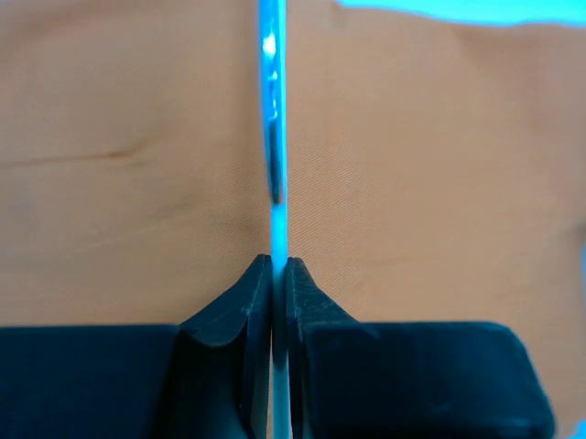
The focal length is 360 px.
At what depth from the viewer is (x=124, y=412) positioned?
2.9 centimetres

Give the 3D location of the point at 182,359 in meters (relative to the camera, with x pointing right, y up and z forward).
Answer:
(-0.013, -0.015, 0.040)

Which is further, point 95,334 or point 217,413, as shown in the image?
point 217,413

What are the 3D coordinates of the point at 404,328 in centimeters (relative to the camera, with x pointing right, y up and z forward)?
(1.0, -1.0, 3.4)

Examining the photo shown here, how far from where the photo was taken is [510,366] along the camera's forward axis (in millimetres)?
32

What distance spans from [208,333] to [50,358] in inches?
1.61

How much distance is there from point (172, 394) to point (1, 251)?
217 millimetres

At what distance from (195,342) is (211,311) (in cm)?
4.8

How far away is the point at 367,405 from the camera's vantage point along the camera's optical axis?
0.030 metres

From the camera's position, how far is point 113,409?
0.096 feet

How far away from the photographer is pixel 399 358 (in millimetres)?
32

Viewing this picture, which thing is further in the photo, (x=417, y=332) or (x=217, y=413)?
(x=217, y=413)

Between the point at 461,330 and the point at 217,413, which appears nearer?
the point at 461,330

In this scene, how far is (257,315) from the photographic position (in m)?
0.086

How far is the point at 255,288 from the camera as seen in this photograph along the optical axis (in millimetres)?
104

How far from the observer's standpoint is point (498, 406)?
29mm

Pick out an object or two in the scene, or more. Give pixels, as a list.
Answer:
- hanger (271, 137)
